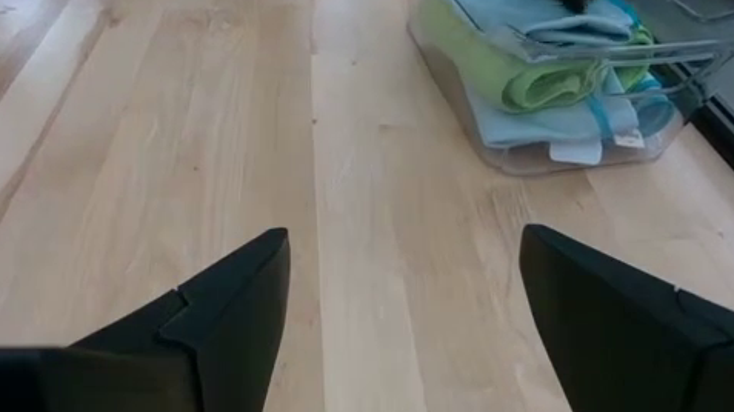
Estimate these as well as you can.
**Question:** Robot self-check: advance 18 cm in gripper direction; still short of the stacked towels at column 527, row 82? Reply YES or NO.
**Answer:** YES.

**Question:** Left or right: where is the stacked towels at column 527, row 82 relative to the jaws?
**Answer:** The lateral correction needed for the stacked towels at column 527, row 82 is to the right.

